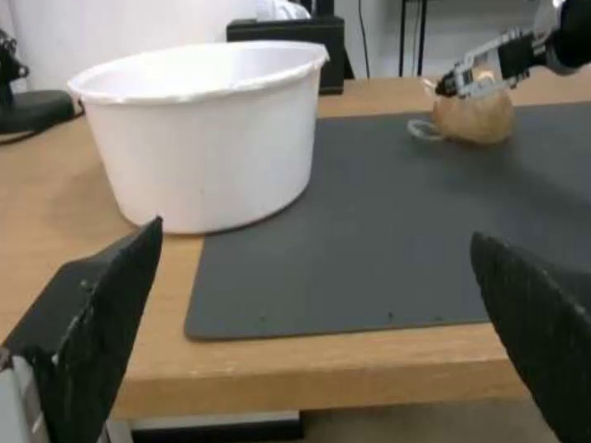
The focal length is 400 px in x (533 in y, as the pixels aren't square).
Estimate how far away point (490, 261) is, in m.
0.11
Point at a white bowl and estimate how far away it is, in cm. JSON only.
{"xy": [210, 126], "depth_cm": 28.1}
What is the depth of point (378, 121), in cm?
55.6
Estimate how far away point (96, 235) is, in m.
0.34
